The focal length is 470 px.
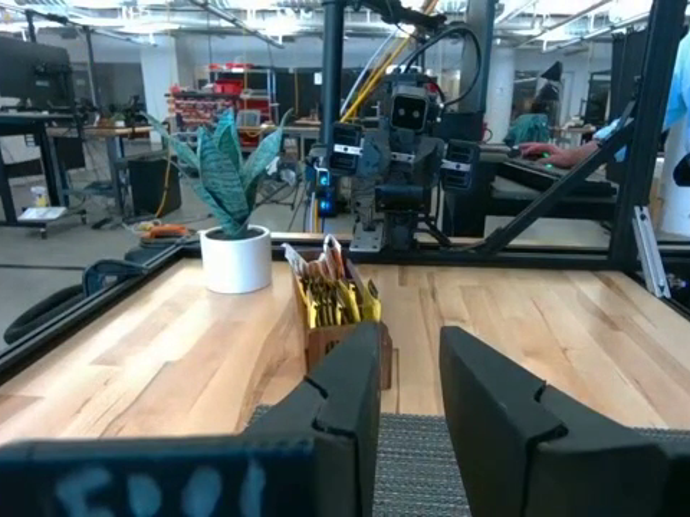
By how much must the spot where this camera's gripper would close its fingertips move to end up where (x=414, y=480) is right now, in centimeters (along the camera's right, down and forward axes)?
(2.6, 11.5, 17.1)

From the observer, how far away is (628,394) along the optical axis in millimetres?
342

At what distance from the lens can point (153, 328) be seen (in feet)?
1.457

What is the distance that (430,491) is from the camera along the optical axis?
271mm

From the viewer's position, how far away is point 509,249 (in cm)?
62.8

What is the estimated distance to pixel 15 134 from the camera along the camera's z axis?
321.0cm

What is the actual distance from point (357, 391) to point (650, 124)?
743 millimetres

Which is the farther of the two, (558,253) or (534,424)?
(558,253)

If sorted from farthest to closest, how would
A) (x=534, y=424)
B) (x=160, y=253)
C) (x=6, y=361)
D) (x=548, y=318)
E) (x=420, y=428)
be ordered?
1. (x=160, y=253)
2. (x=548, y=318)
3. (x=6, y=361)
4. (x=420, y=428)
5. (x=534, y=424)

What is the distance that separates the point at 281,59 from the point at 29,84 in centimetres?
166.1

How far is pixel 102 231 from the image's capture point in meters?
3.169

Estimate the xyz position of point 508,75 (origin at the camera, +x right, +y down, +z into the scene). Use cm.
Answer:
(117.6, -132.0, 328.6)

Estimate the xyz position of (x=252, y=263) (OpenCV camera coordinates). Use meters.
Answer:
(-0.103, 0.006, 0.528)

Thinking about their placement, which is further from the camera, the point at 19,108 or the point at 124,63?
the point at 124,63

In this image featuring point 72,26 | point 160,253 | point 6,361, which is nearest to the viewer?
point 6,361

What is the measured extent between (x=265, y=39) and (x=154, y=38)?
873 millimetres

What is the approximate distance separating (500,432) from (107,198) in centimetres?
423.7

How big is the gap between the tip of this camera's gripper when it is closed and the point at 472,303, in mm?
391

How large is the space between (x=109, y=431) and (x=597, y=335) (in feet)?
1.341

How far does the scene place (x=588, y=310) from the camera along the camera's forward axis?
1.505 feet

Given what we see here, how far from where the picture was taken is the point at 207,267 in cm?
53.3

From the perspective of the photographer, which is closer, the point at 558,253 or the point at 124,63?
the point at 558,253

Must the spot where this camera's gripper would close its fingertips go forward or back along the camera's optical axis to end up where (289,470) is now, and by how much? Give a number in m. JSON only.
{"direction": "back", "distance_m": 0.073}

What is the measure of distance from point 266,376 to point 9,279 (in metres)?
2.705

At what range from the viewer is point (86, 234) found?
3.114 metres

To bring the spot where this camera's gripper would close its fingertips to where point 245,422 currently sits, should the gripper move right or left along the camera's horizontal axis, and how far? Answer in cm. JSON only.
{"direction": "left", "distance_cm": 8.6}

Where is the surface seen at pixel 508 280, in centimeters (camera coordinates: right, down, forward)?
(19.0, 2.6, 53.0)
